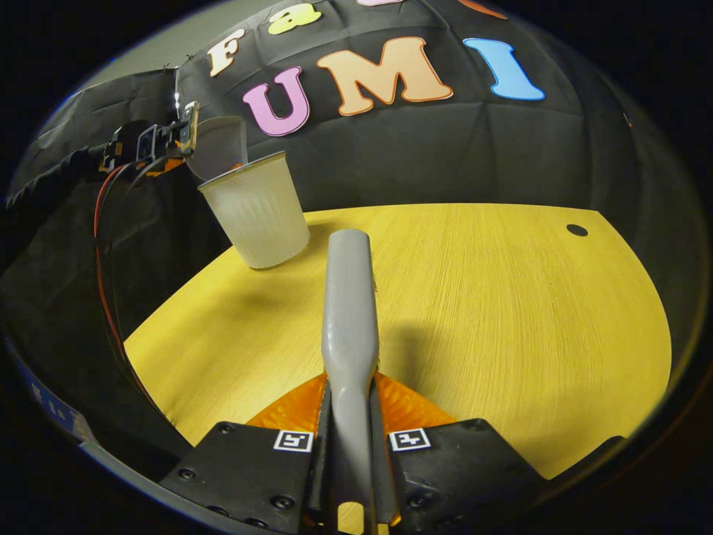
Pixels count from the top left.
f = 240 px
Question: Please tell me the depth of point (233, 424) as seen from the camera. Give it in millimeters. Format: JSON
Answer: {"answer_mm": 59}

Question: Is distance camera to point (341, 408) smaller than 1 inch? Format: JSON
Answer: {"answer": false}

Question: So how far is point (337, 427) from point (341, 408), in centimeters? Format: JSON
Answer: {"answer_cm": 1.1}

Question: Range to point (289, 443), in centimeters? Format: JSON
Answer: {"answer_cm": 5.2}

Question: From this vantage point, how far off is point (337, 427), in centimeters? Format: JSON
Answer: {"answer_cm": 7.6}

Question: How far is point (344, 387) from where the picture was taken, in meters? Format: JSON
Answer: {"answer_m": 0.092}

